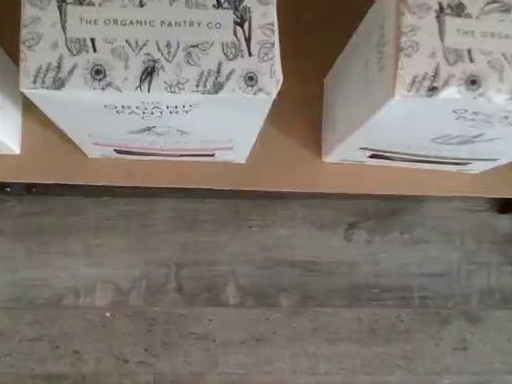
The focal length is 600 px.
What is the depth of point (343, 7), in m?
0.480
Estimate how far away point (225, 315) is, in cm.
51.7
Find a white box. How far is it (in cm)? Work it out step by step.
Pixel: (149, 58)
Opposite edges: (21, 55), (279, 63)
Size in pixels = sqrt((279 - 21)**2 + (63 - 55)**2) = 258 px
Real size ~ 12.0 cm
Depth = focal length * real size / size in pixels = 600 * 12.0 / 258 = 27.9 cm
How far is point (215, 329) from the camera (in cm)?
51.5
